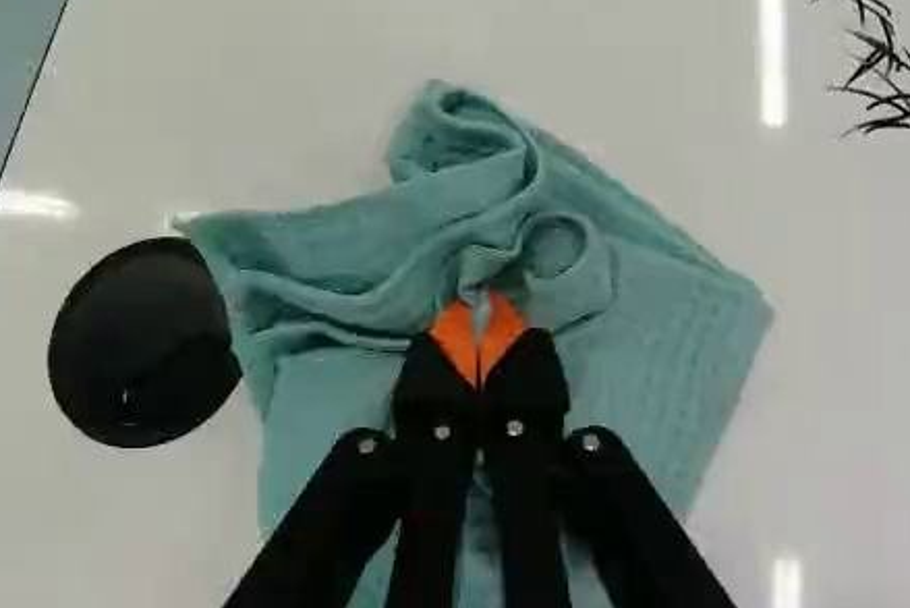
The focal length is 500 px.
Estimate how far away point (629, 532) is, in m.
0.101
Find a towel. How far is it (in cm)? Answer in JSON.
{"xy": [645, 337], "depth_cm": 20.1}
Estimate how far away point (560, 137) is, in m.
0.237
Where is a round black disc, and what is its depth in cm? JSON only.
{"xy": [144, 341], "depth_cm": 21.4}
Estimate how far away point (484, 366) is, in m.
0.150
